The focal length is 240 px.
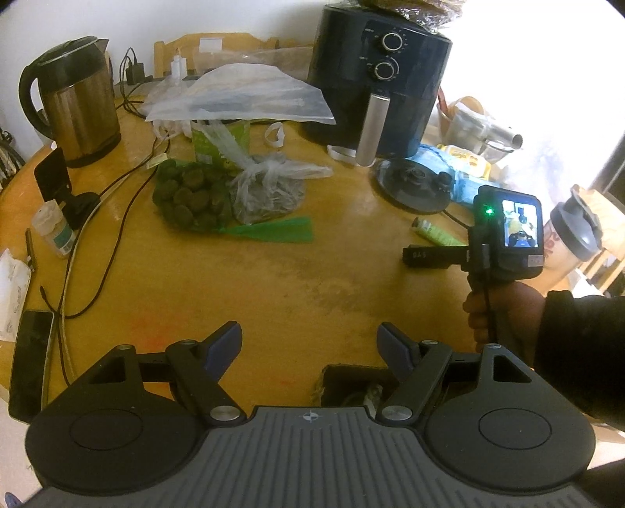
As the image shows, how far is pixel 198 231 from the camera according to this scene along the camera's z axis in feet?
0.82

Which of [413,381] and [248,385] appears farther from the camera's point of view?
[248,385]

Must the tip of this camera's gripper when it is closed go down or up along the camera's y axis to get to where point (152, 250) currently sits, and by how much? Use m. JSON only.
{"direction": "up", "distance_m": 0.046}

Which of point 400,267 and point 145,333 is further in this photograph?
point 400,267

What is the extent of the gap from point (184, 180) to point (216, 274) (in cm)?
11.7

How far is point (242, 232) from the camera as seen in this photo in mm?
263

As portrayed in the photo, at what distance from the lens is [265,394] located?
179mm

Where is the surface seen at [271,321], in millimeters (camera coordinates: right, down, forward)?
(-39, 56, 217)

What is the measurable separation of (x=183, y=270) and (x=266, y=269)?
0.09m

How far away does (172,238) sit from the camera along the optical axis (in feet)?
0.78

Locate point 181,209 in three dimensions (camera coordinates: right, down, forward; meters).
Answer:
(-0.141, -0.055, 0.228)

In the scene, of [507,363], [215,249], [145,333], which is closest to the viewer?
[507,363]

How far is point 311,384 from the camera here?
192 millimetres

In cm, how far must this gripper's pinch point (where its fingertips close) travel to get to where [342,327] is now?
10.5

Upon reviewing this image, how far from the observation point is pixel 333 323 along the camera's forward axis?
0.23m

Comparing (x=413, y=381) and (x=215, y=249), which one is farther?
(x=215, y=249)

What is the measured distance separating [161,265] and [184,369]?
0.621 ft

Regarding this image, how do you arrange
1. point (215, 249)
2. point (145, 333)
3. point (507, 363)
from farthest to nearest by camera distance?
point (215, 249)
point (145, 333)
point (507, 363)

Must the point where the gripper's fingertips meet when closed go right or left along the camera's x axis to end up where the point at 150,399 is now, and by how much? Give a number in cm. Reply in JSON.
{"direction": "left", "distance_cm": 4.8}

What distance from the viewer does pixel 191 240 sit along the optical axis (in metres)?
0.24

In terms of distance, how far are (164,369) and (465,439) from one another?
0.338ft

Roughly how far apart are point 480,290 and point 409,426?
0.577ft

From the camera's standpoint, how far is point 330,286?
0.818 feet

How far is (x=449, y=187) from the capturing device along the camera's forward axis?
0.30 metres

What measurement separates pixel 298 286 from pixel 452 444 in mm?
212

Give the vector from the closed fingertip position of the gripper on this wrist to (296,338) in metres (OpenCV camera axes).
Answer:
(-0.015, 0.036, 0.083)

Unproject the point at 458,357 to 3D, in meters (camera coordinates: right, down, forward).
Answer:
(0.059, 0.039, 0.080)
